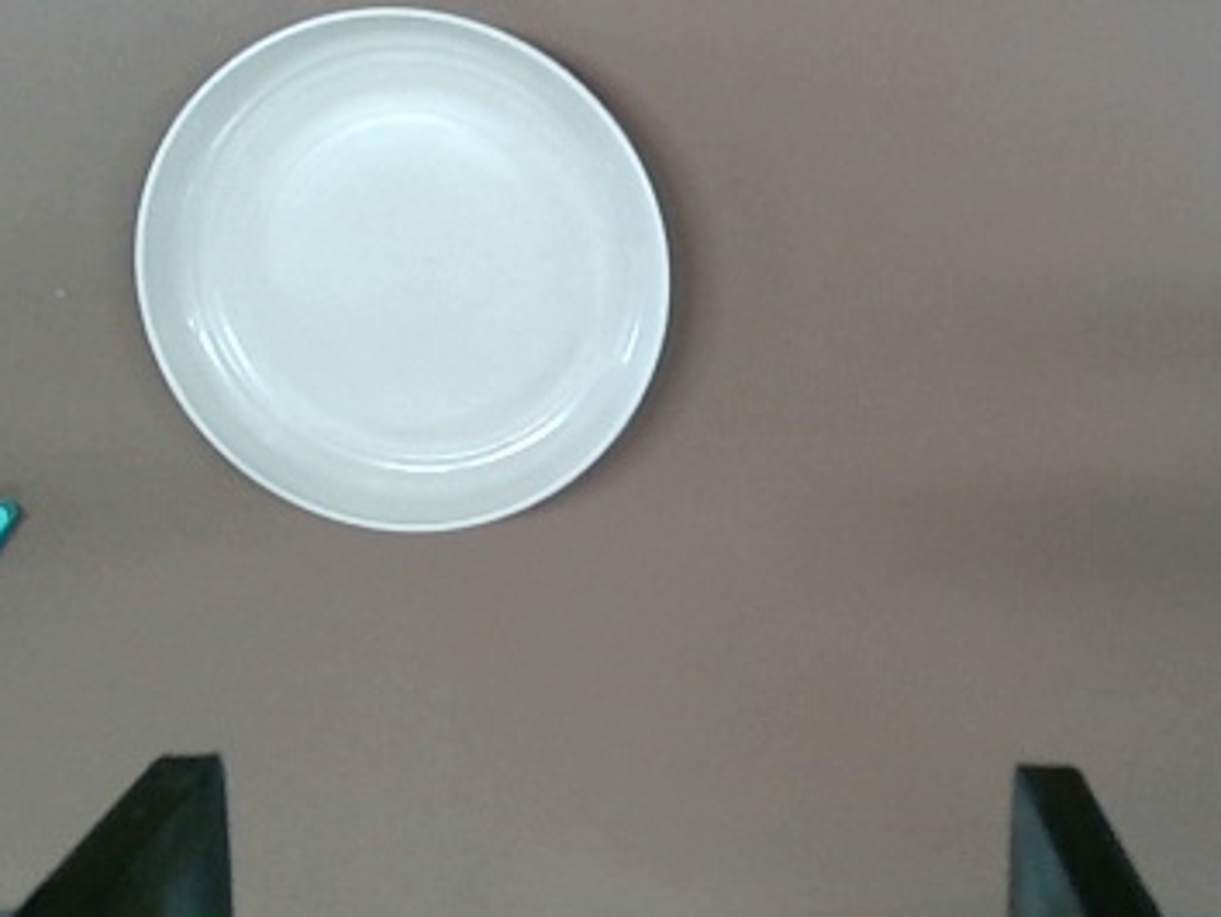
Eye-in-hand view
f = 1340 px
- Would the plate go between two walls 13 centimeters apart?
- No
